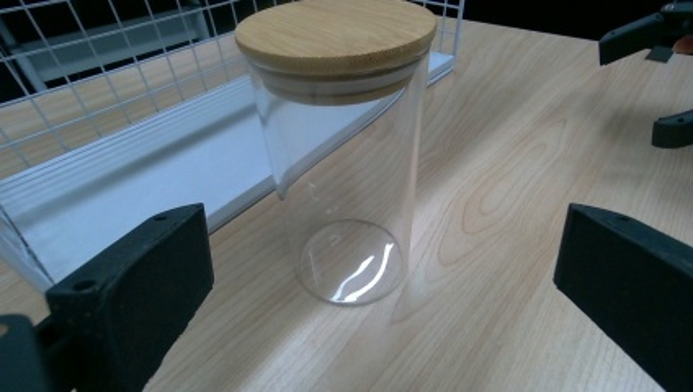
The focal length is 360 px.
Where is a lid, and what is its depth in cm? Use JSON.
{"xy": [319, 44], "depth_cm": 10.4}
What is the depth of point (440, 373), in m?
0.154
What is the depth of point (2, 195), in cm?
23.5
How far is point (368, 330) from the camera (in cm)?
17.0
